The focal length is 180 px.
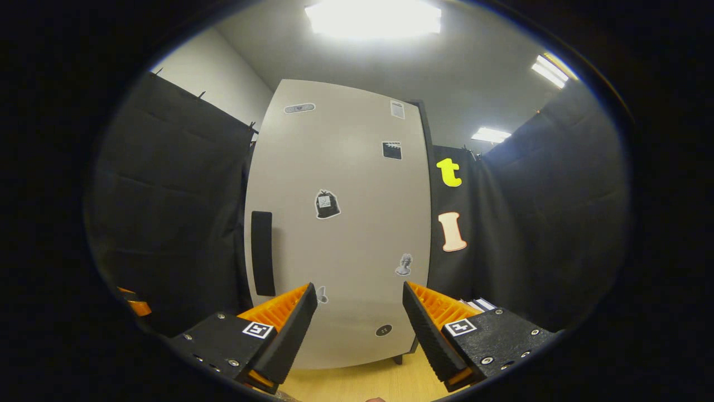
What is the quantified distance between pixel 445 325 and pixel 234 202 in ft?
3.89

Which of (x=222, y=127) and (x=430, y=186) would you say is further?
(x=222, y=127)

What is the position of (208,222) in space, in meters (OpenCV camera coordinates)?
(-0.905, 0.118, 0.788)

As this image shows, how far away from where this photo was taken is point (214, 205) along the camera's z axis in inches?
33.19

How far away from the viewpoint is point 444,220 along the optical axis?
1.06m

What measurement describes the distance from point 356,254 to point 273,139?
27.4cm

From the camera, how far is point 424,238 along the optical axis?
0.34 m

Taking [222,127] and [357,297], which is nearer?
[357,297]

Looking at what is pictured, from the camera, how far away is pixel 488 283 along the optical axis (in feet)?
2.46

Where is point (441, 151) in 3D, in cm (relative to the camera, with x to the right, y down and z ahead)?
(67.7, -49.5, 128.2)

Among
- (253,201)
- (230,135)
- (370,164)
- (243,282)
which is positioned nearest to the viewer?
(253,201)

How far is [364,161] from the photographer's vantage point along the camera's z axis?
317mm

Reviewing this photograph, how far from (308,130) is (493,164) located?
125.0cm

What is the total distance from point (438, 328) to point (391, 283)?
0.845ft

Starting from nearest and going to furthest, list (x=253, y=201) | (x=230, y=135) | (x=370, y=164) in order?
(x=253, y=201)
(x=370, y=164)
(x=230, y=135)

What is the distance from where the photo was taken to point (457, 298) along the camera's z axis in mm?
851

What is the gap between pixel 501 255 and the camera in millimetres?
749

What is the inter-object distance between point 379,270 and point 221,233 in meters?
0.98

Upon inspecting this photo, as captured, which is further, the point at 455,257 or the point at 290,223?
the point at 455,257

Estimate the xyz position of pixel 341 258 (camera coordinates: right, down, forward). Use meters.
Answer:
(-0.028, 0.102, 0.292)

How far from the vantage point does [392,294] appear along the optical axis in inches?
12.15

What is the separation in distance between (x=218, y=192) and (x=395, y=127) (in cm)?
111.1

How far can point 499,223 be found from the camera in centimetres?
84.5
